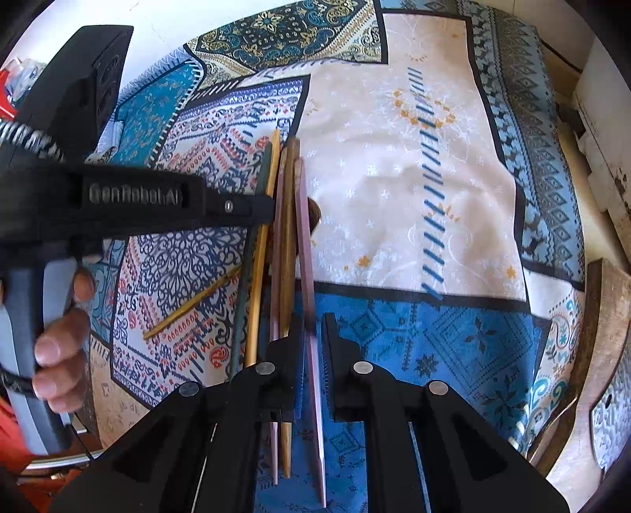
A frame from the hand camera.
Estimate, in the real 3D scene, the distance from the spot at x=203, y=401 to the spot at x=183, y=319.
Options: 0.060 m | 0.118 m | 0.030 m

0.118 m

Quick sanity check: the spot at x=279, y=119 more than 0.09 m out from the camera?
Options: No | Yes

Yes

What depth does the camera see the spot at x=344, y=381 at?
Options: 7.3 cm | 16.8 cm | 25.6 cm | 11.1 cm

7.3 cm

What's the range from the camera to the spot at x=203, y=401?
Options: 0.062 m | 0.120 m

0.062 m

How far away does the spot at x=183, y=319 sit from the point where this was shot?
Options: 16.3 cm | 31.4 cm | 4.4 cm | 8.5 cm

16.3 cm

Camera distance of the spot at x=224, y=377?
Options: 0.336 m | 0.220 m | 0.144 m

0.144 m

